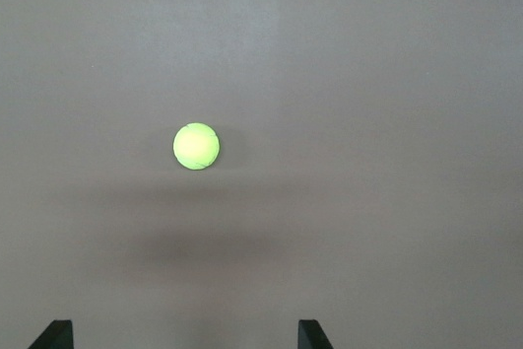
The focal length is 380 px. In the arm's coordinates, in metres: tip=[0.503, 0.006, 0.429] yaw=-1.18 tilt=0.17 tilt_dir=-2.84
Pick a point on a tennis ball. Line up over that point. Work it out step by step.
Tennis ball: pixel (195, 143)
Where the gripper would land: (207, 156)
Offset right in the picture ≈ -0.016 m
Offset up in the picture ≈ 0.019 m
Picture right, in the arm's axes = (cos(yaw), sin(yaw)) = (cos(-1.18), sin(-1.18)) = (0.381, -0.925)
Picture up, in the arm's axes = (-sin(yaw), cos(yaw)) = (0.925, 0.381)
Move = offset right × picture right + offset up × picture up = -0.016 × (0.381, -0.925) + 0.019 × (0.925, 0.381) = (0.011, 0.022) m
Target = tip + move = (0.503, 0.006) + (0.011, 0.022) = (0.514, 0.028) m
Distance to move = √(0.011² + 0.022²) = 0.025 m
Lined up before the move (within 0.02 m)? 0.025 ≥ 0.02, so no
